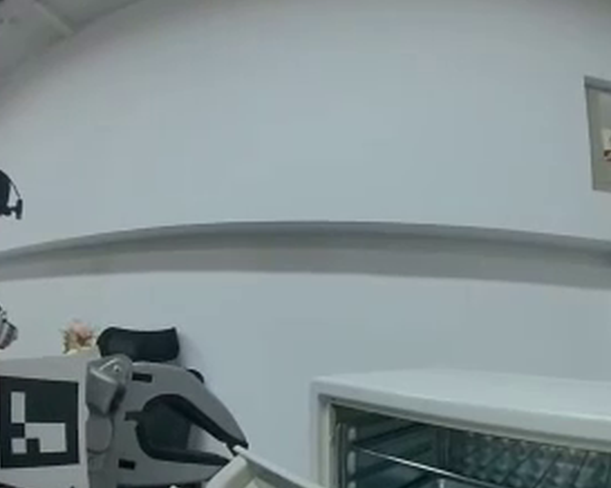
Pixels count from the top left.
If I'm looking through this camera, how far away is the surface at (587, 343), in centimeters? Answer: Maybe 92.4 centimeters.
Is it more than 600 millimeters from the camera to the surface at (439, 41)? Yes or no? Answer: yes
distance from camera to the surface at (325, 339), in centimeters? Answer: About 128.7 centimeters.
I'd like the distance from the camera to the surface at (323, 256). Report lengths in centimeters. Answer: About 137.3 centimeters.
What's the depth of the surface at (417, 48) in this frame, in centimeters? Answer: The surface at (417, 48) sits about 136.9 centimeters away.
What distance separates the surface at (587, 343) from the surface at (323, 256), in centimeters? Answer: Close to 110.2 centimeters.
